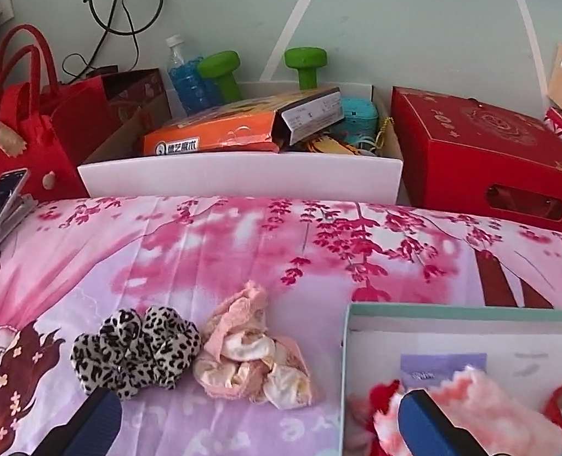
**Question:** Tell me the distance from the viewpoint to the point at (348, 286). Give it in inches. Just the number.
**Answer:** 10.4

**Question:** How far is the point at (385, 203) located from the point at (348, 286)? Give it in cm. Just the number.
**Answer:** 14.8

